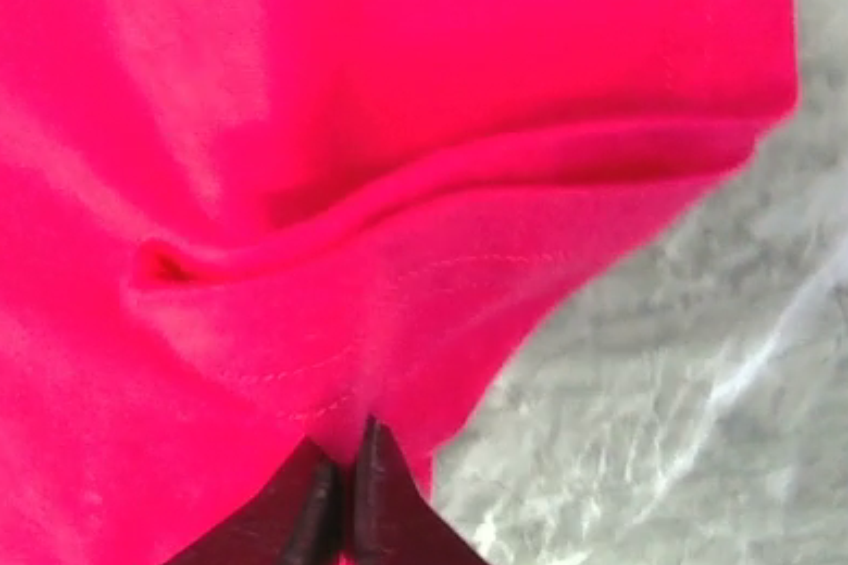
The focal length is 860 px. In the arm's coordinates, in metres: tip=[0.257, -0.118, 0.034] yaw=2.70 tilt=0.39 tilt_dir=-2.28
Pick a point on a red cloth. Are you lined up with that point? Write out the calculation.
Red cloth: at (114, 157)
Going straight down, the gripper lands at: (346, 411)
Error right in the image ~ -0.036 m
Error up in the image ~ 0.046 m
Image right, in the arm's axes = (cos(yaw), sin(yaw)) = (cos(2.70), sin(2.70)) = (-0.904, 0.427)
Image up, in the arm's axes = (-sin(yaw), cos(yaw)) = (-0.427, -0.904)
Move = error right * image right + error up * image up = -0.036 * (-0.904, 0.427) + 0.046 * (-0.427, -0.904) = (0.013, -0.057) m
Goal = tip + move = (0.257, -0.118) + (0.013, -0.057) = (0.270, -0.175) m
Distance to move = sqrt(0.013**2 + (-0.057)**2) = 0.058 m
Lined up (within 0.02 m)? 0.058 >= 0.02, so no
